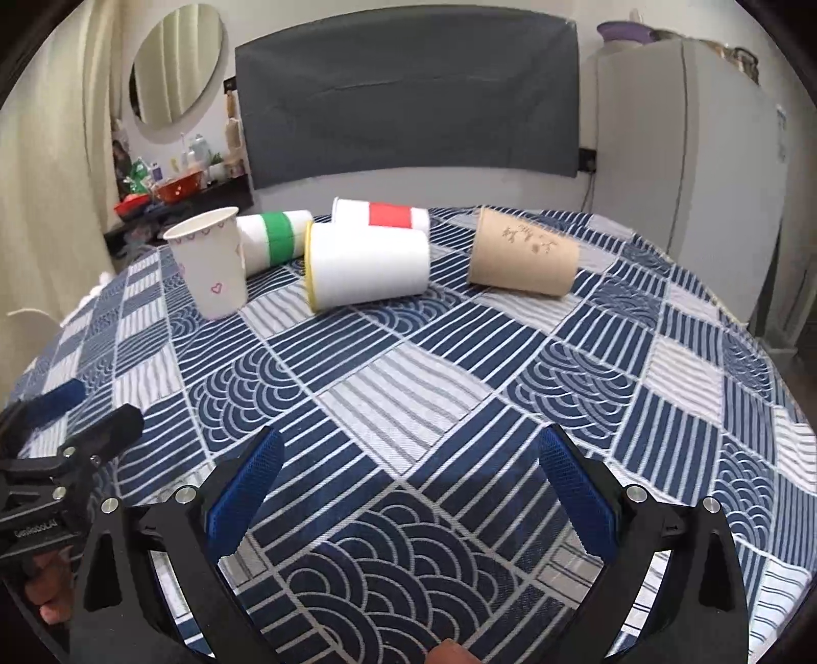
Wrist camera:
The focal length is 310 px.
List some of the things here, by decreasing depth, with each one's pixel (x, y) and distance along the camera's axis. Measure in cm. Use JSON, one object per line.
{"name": "white paper cup", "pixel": [268, 239], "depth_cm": 29.3}
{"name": "white paper cup", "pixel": [354, 213], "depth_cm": 26.0}
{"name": "brown paper cup", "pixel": [508, 252], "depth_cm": 22.3}
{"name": "white paper cup", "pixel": [343, 265], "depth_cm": 21.0}
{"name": "white paper cup", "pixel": [206, 247], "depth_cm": 20.8}

